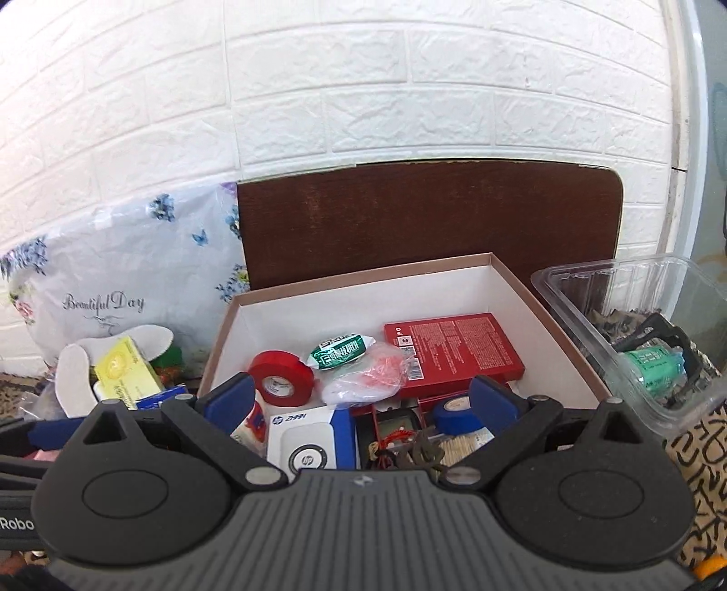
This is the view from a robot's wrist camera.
more remote of the white HP box seen at (309, 441) and the red tape roll seen at (282, 384): the red tape roll
deeper object, the point at (145, 498) vs the red flat box seen at (450, 357): the red flat box seen at (450, 357)
lens-to-brown cardboard box seen at (364, 275) distance: 368 millimeters
the blue tape roll seen at (455, 414)/the green packet seen at (342, 353) farther from lens: the green packet
depth reading for the yellow medicine box seen at (123, 378): 297 millimeters
the point at (299, 492) camera range: 52 millimeters
depth to the point at (525, 144): 361 millimeters
